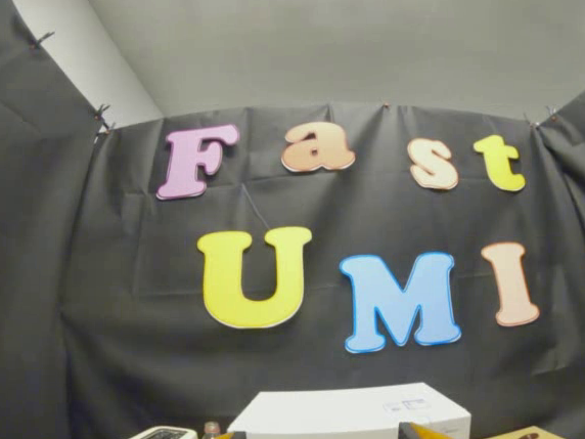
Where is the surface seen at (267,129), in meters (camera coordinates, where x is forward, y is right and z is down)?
(1.305, -0.106, -0.425)

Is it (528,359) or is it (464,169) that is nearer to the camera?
(528,359)

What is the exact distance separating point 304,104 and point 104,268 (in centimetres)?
108.5

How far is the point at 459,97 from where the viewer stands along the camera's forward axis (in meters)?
2.423

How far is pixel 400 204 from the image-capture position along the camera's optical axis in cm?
108.5

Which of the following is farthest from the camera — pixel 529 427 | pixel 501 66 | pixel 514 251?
pixel 501 66

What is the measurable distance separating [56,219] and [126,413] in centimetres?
78.2

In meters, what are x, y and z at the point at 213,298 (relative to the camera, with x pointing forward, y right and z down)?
(0.931, -0.241, 0.259)

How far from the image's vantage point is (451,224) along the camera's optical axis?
3.422 ft

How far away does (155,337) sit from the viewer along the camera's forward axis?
2.844 ft

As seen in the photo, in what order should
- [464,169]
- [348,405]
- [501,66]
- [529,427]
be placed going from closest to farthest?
[348,405]
[529,427]
[464,169]
[501,66]

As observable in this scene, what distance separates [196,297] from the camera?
93.5cm

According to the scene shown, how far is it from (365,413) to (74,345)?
0.938 m

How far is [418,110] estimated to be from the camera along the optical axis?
133.7cm

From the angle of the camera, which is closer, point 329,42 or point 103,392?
point 103,392

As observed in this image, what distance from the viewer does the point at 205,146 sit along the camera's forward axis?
50.53 inches

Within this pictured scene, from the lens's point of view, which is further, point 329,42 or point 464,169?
point 329,42

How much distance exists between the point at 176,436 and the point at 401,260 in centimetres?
86.5

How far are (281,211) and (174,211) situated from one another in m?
0.381

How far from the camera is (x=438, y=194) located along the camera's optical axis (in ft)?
3.613

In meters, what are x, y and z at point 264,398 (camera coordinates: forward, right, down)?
(0.674, -0.077, 0.482)

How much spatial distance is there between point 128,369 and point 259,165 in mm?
914

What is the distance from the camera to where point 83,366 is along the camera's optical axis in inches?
31.50
